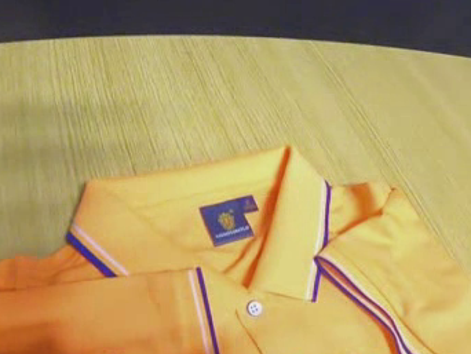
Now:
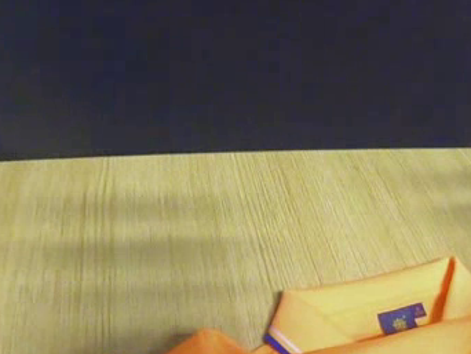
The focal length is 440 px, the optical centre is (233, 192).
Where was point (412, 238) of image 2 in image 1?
[245, 124]
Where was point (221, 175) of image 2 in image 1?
[32, 63]
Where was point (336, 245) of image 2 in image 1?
[155, 136]
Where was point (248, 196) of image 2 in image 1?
[60, 84]
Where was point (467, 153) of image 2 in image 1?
[318, 47]
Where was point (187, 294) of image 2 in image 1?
out of view
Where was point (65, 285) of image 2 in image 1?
out of view
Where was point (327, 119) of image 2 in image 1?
out of view
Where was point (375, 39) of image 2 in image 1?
out of view
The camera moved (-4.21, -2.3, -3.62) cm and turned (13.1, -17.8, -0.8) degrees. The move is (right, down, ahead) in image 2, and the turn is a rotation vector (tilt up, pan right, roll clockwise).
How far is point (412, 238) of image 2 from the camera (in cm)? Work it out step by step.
In image 1: (245, 124)
Lens distortion: too large to triangulate
Estimated depth ≈ 36.6 cm
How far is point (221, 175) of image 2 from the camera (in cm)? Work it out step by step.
In image 1: (32, 63)
Lens distortion: too large to triangulate
Estimated depth ≈ 40.8 cm
